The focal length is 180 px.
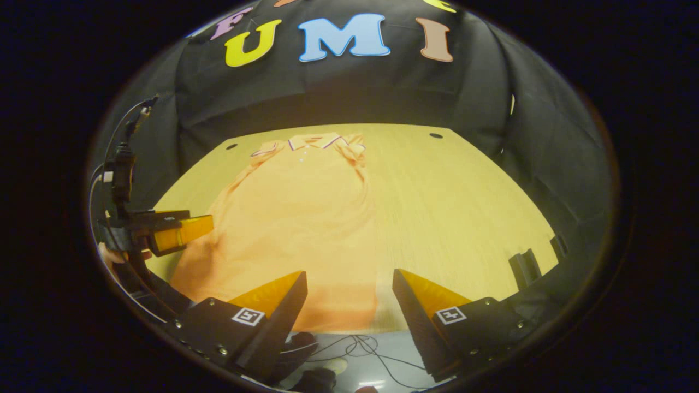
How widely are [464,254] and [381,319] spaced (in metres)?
0.16

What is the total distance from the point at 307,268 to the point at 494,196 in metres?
0.40

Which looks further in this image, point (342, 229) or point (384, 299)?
point (342, 229)

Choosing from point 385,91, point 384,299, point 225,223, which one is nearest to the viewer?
point 384,299

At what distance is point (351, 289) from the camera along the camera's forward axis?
7.05 inches

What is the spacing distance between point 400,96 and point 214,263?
2.606 feet

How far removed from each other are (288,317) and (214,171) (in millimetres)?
536

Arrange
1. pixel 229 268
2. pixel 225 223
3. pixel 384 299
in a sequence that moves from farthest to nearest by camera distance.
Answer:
pixel 225 223 > pixel 229 268 > pixel 384 299

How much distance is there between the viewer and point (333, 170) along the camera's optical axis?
0.37 metres

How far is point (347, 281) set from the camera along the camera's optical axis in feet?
0.61

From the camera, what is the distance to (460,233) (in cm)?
23.2

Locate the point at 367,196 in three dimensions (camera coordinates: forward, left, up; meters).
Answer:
(0.305, -0.031, 0.010)

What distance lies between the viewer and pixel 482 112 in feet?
1.61

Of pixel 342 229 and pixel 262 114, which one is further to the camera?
pixel 262 114

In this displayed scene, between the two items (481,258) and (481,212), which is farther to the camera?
(481,212)

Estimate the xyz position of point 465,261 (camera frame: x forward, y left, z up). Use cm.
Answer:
(19.4, -16.3, -9.6)

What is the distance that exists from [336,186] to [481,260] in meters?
0.29

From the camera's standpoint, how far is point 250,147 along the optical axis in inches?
20.79

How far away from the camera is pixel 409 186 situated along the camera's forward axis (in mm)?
324

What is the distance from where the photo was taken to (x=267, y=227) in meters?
0.25

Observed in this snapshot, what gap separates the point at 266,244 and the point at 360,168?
250mm

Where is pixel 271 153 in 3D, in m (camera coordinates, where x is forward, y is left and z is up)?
(0.427, 0.217, 0.148)

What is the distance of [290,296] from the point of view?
0.10m
